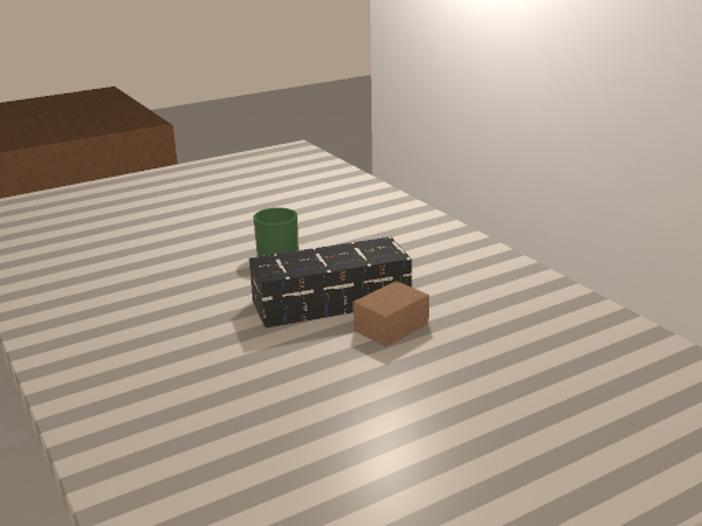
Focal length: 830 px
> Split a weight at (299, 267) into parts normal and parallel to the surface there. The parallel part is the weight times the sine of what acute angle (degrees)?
0 deg
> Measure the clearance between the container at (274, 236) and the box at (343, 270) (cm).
9.1 centimeters
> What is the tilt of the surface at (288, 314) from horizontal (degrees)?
90 deg
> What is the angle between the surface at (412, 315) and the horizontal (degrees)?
90 deg
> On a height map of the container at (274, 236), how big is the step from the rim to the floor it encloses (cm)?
6.7 centimeters
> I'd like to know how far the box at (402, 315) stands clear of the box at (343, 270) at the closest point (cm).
1.0 centimeters
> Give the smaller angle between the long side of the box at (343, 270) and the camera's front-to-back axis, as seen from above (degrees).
73 deg
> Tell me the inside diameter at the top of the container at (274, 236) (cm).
6.1 centimeters
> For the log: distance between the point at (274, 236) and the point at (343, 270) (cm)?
18.2 centimeters
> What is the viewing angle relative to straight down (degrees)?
64 deg
